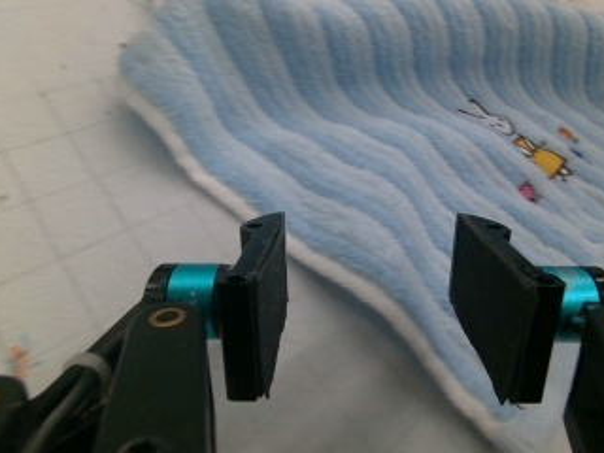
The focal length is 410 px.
Given 20 centimeters, is the surface at <278, 387> nearer the camera than that? Yep
Checking: how far is the surface at <138, 163> from my camera right now? Use a full sentence. The distance between the lens and the surface at <138, 163> is 14.7 centimeters.
How far away from the viewer does the surface at <423, 161> sit? Use a full sentence. From the viewpoint of this photo, the surface at <423, 161> is 16.8 centimeters away.
What is the distance between the camera and the surface at <367, 110>? Use a full sentence. Measured from the camera, the surface at <367, 110> is 18.2 centimeters away.
Depth reading at the surface at <501, 433>? Use a full sentence. Along the camera's viewing axis, the surface at <501, 433> is 10.8 centimeters out.
What depth does the camera see the surface at <216, 244> at? Use a full sentence. In this image, the depth of the surface at <216, 244> is roughly 13.4 centimeters.
i need the depth for the surface at <372, 259>
Use a full sentence. From the viewpoint of this photo, the surface at <372, 259> is 12.2 centimeters away.
